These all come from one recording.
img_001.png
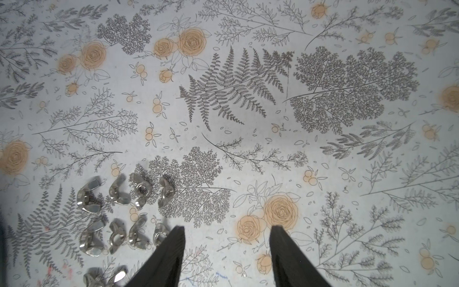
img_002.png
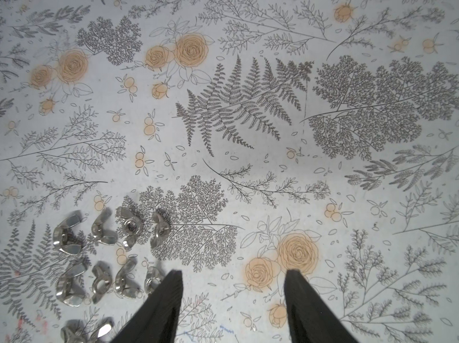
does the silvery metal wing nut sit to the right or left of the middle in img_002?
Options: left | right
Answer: left
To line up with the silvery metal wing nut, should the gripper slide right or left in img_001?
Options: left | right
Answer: left
